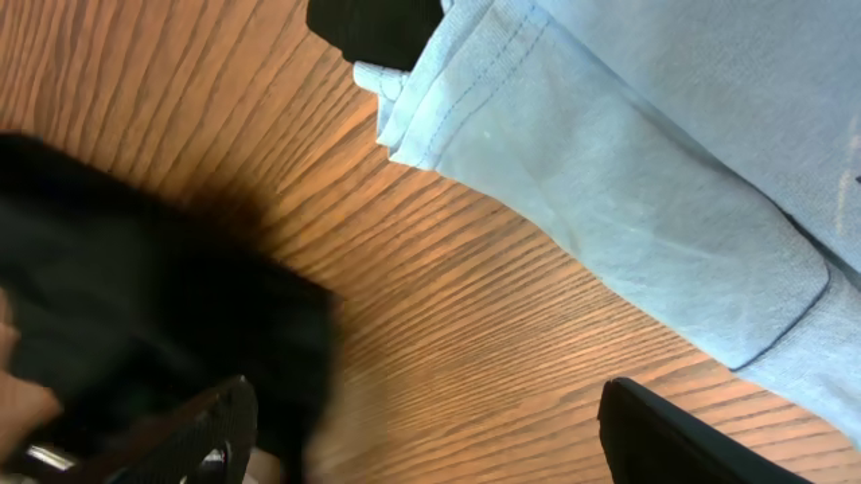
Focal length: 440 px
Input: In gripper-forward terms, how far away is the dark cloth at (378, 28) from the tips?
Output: Around 0.07m to go.
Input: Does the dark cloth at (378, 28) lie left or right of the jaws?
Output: My answer: left.
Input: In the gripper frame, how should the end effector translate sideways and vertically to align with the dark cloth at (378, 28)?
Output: The gripper should go 0.01m left and 0.07m up.
